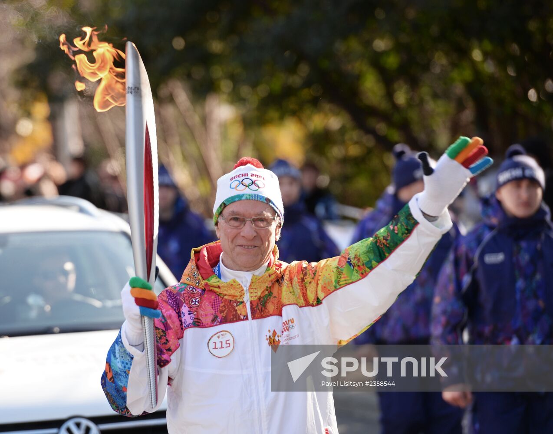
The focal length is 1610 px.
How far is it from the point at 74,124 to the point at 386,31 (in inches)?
1015

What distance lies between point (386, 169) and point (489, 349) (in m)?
19.6

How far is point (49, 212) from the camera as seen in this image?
10.5 metres

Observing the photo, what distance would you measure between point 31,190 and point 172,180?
6874 millimetres

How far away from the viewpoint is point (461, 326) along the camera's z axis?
879 centimetres

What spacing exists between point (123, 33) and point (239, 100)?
5.50ft

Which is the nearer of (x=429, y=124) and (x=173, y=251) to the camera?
(x=173, y=251)

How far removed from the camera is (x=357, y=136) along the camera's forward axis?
88.2 ft

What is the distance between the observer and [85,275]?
9.41 meters

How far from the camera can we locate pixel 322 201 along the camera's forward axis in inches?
763

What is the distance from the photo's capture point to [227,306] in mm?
5391

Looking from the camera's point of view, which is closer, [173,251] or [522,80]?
[173,251]

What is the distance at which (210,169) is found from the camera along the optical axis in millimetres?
34719

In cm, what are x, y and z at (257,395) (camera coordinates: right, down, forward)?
(-6, 58, 521)

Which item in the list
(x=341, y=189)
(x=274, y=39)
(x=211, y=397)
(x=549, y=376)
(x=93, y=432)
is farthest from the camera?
(x=341, y=189)

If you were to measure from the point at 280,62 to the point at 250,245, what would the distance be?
12.5m

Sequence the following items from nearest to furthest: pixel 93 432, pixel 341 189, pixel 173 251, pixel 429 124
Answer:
pixel 93 432 → pixel 173 251 → pixel 429 124 → pixel 341 189

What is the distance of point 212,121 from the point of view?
3566cm

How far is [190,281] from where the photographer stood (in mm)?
5523

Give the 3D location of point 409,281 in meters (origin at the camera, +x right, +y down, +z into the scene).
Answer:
(0.44, 0.21, 5.27)

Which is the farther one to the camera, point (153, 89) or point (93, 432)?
point (153, 89)

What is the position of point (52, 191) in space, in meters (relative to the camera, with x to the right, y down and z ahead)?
(-2.68, -0.31, 19.27)

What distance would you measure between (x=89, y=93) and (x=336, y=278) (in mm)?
3638
